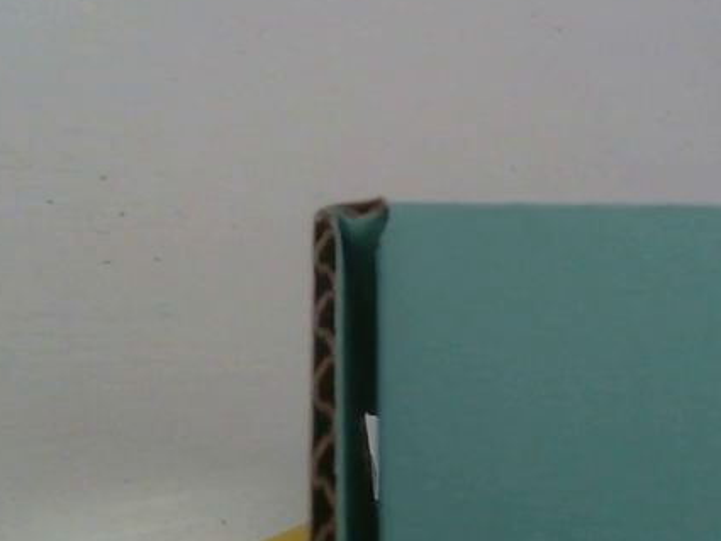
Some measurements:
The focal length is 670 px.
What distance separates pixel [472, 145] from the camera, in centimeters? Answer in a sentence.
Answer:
Relative to the camera, pixel [472, 145] sits at a depth of 20.2cm.
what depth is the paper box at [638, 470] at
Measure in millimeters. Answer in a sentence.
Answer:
The estimated depth of the paper box at [638, 470] from the camera is 54mm.
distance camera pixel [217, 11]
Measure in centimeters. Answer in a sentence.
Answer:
The estimated depth of pixel [217, 11] from the camera is 17.7cm.
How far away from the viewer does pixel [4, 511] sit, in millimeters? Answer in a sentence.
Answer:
The depth of pixel [4, 511] is 131mm.
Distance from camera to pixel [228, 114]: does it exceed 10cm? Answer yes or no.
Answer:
yes
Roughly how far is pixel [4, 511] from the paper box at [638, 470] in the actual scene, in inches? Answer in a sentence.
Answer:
The Euclidean distance from pixel [4, 511] to the paper box at [638, 470] measures 4.9in.
